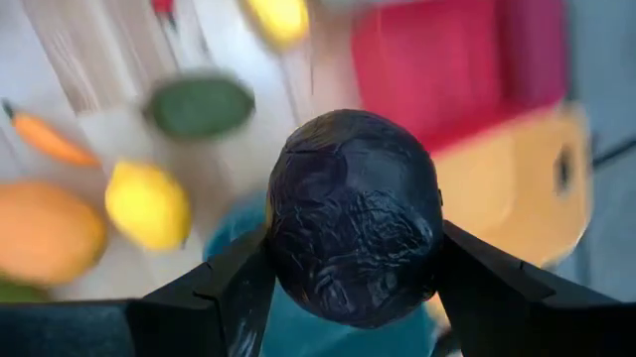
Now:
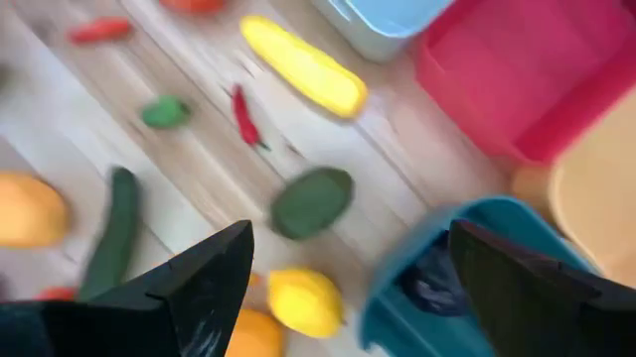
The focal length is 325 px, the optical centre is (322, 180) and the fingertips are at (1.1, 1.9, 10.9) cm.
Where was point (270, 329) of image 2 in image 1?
[93, 224]
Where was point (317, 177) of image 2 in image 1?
[218, 84]
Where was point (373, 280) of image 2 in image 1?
[227, 214]
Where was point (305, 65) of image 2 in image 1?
out of view
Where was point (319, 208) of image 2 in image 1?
[209, 115]
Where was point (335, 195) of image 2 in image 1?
[233, 108]
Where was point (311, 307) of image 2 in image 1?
[157, 213]
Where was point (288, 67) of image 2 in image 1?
out of view
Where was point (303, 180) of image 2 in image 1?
[201, 82]
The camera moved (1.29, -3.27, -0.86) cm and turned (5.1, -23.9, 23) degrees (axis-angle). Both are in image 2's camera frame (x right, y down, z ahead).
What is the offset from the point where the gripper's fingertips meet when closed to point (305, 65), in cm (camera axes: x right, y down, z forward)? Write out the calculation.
Same point in image 1: out of view, so can't triangulate
Depth by eye ≈ 25.1 cm
Right of the camera = (x - centre x) × depth / focal length = (305 - 322) × 25.1 / 325 = -1.3 cm
Down from the camera = (y - centre y) × depth / focal length = (65 - 180) × 25.1 / 325 = -8.9 cm
Offset = (right, down, depth) - fingertips = (-1.3, -8.9, 25.1) - (1.1, 1.9, 10.9) = (-2.4, -10.8, 14.2) cm
Between the fingers? no
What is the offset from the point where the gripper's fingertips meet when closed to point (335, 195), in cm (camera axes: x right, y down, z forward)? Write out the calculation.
Same point in image 1: (233, 108)
Lens distortion: small
With the camera's turn undone = (233, 108) rotated by (-5.1, 23.9, -23) degrees = (353, 152)
Disparity in y = 152 - 195 = -43 px
Pixels from centre = 152 - 180 = -28 px
Depth = (focal length × move down - pixels from centre × move ahead) / disparity = (325 × (-3.27) - (-28) × (-0.86)) / (-43) = (-1062.75 - 24.08) / (-43) = -1086.83 / (-43) = 25.3 cm
Right of the camera = (x - centre x) × depth / focal length = (335 - 322) × 25.3 / 325 = 1.0 cm
Down from the camera = (y - centre y) × depth / focal length = (195 - 180) × 25.3 / 325 = 1.2 cm
Offset = (right, down, depth) - fingertips = (1.0, 1.2, 25.3) - (1.1, 1.9, 10.9) = (-0.1, -0.7, 14.4) cm
Between the fingers? no
